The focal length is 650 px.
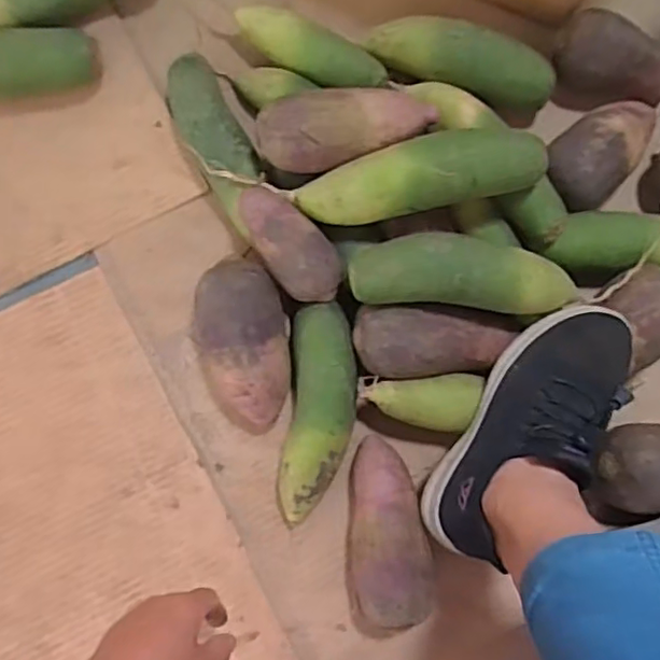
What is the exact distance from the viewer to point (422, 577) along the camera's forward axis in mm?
562

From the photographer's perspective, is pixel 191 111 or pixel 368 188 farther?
pixel 191 111

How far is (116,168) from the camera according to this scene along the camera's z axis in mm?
642

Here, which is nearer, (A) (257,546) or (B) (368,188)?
(B) (368,188)

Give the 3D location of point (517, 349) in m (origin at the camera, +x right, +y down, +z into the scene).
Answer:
(0.165, 0.017, 0.574)

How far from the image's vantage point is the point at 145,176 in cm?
64.5

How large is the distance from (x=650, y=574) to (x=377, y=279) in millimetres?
297

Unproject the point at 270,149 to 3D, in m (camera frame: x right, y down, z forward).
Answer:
(-0.051, -0.157, 0.566)

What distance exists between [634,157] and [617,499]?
12.57 inches

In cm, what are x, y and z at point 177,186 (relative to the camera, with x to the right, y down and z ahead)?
(-15.2, -14.2, 64.7)

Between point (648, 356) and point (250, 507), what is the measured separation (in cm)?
39.5

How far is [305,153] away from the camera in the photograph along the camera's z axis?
22.22 inches

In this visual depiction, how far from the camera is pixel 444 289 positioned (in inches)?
21.60

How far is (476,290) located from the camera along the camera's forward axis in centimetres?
55.2

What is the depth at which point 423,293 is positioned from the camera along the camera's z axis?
0.552m

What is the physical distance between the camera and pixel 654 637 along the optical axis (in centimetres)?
30.5

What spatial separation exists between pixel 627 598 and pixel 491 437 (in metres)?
0.215

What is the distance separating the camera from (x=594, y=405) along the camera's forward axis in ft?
1.772

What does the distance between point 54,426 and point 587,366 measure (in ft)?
1.597

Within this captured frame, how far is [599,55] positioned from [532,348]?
0.289 metres

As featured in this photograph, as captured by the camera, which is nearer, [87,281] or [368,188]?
[368,188]
